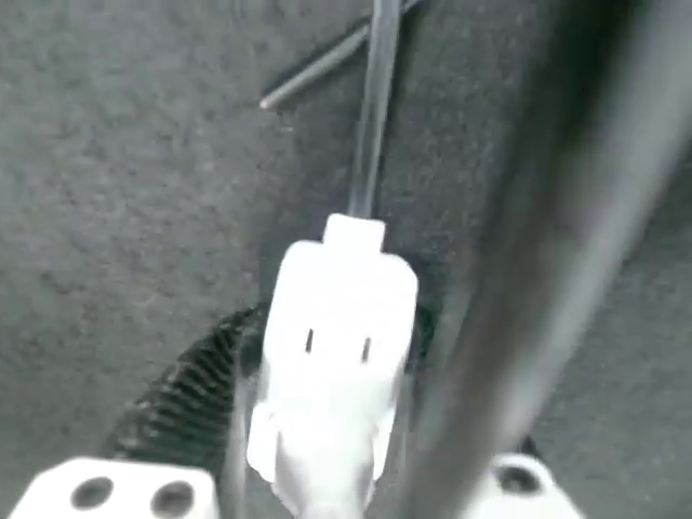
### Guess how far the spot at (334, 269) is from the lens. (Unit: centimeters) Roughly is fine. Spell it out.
Ten centimetres.

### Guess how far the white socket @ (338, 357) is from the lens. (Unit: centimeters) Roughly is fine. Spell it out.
Ten centimetres.

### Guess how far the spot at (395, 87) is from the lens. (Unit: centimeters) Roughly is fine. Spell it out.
Nine centimetres.

